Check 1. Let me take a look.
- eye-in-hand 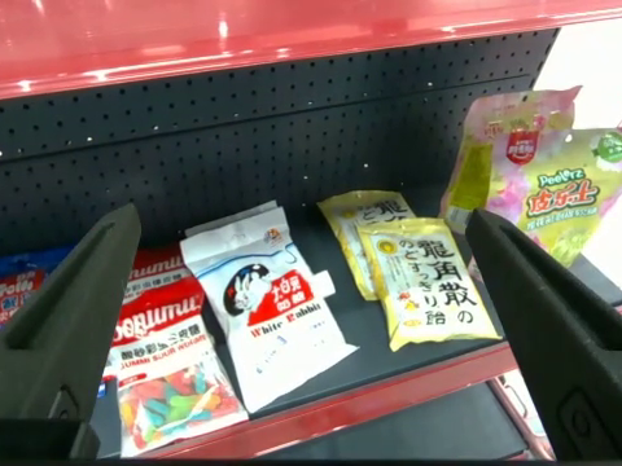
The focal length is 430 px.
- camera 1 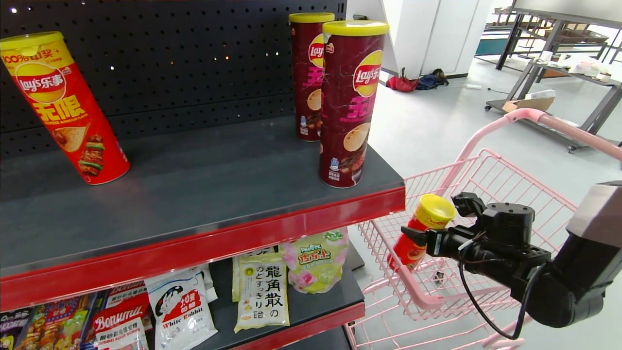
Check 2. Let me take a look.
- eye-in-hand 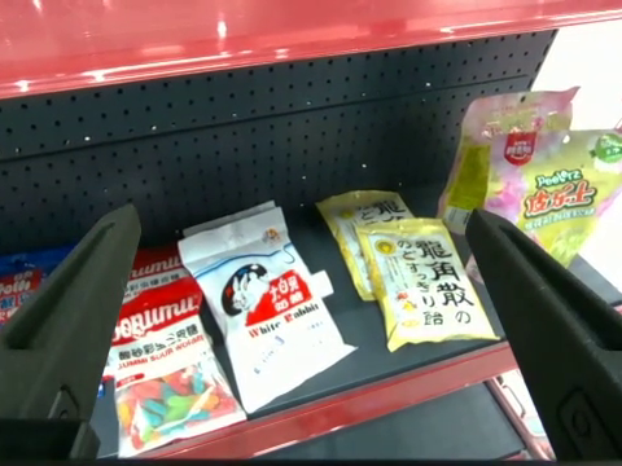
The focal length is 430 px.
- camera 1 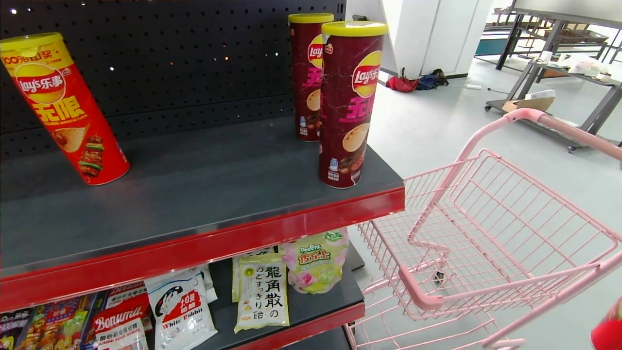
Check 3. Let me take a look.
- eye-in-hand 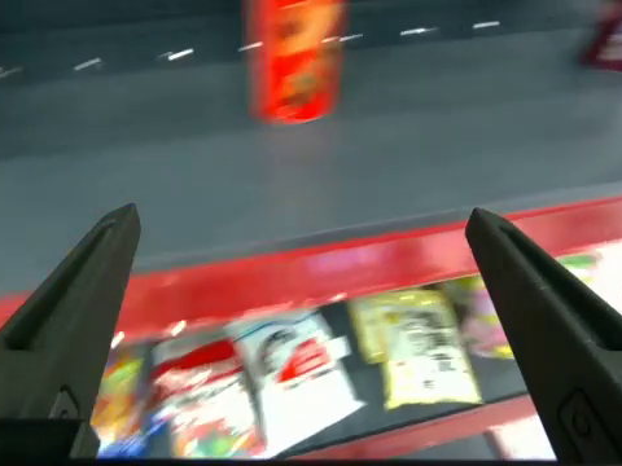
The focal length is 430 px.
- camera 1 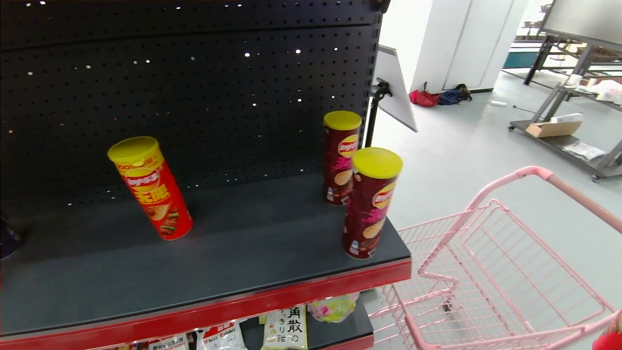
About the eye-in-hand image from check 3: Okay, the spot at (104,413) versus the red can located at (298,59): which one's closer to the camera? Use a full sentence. In the comparison between the spot at (104,413) and the red can located at (298,59), the closer to the camera is the red can located at (298,59).
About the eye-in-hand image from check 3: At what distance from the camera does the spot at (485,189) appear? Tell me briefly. The camera depth at the spot at (485,189) is 12.5 inches.
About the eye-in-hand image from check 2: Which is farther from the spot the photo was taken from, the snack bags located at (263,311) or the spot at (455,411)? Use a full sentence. Comparing the spot at (455,411) and the snack bags located at (263,311), the more distant object is the spot at (455,411).
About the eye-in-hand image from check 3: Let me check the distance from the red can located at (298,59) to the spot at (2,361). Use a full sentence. Measured in 3D, the distance from the red can located at (298,59) to the spot at (2,361) is 12.6 inches.
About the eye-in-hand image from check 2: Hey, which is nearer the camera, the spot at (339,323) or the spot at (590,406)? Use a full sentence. Of the spot at (339,323) and the spot at (590,406), the shallower in depth is the spot at (590,406).
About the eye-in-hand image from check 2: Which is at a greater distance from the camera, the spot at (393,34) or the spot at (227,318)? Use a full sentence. From the camera's viewpoint, the farther of the spot at (393,34) and the spot at (227,318) is the spot at (227,318).
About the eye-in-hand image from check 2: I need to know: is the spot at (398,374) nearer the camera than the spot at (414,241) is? yep
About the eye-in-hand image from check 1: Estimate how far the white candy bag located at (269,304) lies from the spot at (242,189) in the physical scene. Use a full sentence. The actual distance between the spot at (242,189) and the white candy bag located at (269,304) is close to 7.5 inches.
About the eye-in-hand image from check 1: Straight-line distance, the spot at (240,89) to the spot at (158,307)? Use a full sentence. Going straight from the spot at (240,89) to the spot at (158,307) covers 10.8 inches.
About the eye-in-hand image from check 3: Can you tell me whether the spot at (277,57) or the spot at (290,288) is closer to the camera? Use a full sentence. Checking the spot at (277,57) against the spot at (290,288), the one with less depth is the spot at (290,288).
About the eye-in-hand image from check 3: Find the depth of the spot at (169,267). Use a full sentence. The distance from the camera to the spot at (169,267) is 9.9 inches.
